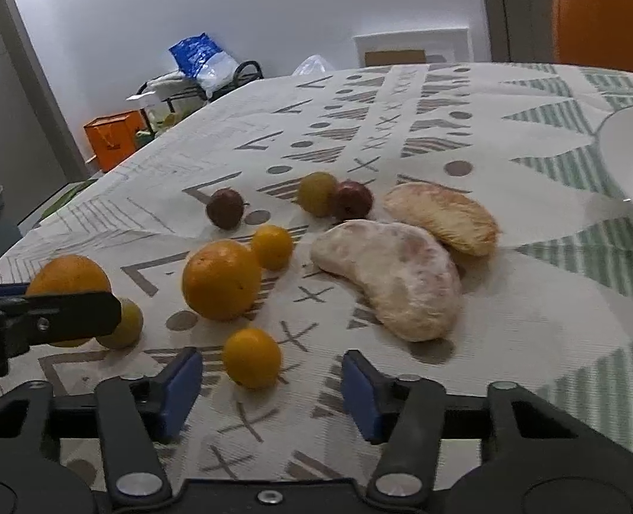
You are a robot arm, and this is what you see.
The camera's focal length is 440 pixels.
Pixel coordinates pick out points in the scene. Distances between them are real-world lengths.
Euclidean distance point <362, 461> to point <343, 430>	0.6 inches.
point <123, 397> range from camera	3.2 inches.
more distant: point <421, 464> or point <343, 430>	Point <343, 430>.
